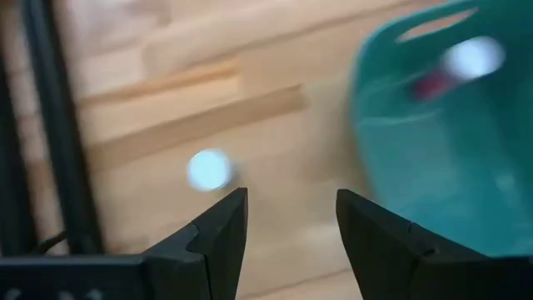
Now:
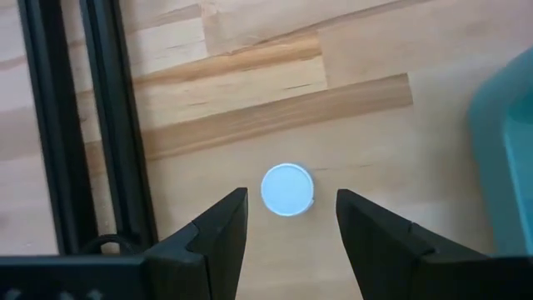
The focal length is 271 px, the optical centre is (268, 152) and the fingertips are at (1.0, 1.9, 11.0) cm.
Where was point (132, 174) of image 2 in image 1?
[76, 183]
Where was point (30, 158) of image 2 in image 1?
out of view
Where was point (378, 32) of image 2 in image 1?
[277, 55]
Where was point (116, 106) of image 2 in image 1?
[60, 124]
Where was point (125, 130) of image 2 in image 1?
[70, 146]
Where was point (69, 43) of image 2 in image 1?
[12, 70]
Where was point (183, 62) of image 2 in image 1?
[122, 84]
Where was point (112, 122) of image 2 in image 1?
[56, 139]
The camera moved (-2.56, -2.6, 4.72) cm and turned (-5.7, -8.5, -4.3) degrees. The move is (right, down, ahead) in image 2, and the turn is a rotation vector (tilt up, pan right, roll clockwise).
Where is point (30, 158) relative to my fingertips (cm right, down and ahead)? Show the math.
Match in image 1: out of view, so can't triangulate
Depth ≈ 21.9 cm
Right of the camera ≈ -19.6 cm
Down from the camera ≈ 0.5 cm
Offset = (right, down, depth) - fingertips = (-19.6, 0.5, 21.9) - (1.0, 1.9, 11.0) = (-20.6, -1.4, 10.9) cm
Between the fingers? no
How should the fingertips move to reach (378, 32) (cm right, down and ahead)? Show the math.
Match in image 1: (277, 55)
Lens distortion: small
With the camera's turn undone = (277, 55) rotated by (5.7, 8.5, 4.3) degrees = (328, 24)
Disparity in x = 328 - 378 = -50 px
Pixels from centre = 328 - 268 = 60 px
Depth = (focal length * move right - pixels from centre * move ahead) / disparity = (271 * (-2.56) - 60 * 4.72) / (-50) = (-693.76 - 283.2) / (-50) = -976.96 / (-50) = 19.5 cm
Right of the camera ≈ 8.0 cm
Down from the camera ≈ -8.8 cm
Offset = (right, down, depth) - fingertips = (8.0, -8.8, 19.5) - (1.0, 1.9, 11.0) = (7.0, -10.7, 8.5) cm
Between the fingers? no
